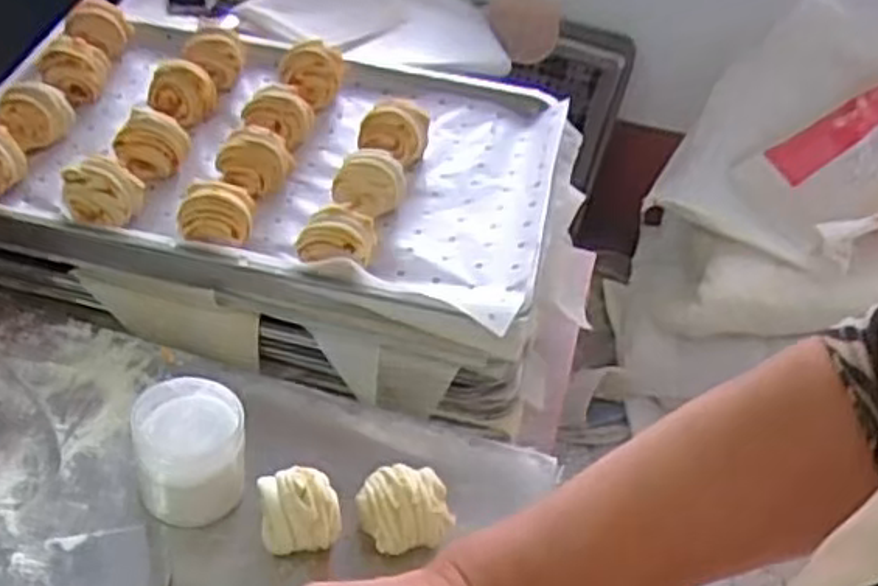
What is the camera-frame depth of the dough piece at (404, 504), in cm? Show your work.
Edge pixels: (357, 514), (454, 515)
Actual size parallel to the image plane ≈ 7.6 cm
Apparent size = √((454 - 357)² + (515 - 514)²) = 97 px
Focal length ≈ 910 px
Distance = focal length × actual size / apparent size = 910 × 7.6 / 97 = 71.3 cm
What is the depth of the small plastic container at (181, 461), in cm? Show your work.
Edge pixels: (187, 376), (187, 528)
Actual size parallel to the image plane ≈ 11.9 cm
Apparent size = 528 - 376 = 152 px
Distance = focal length × actual size / apparent size = 910 × 11.9 / 152 = 71.2 cm
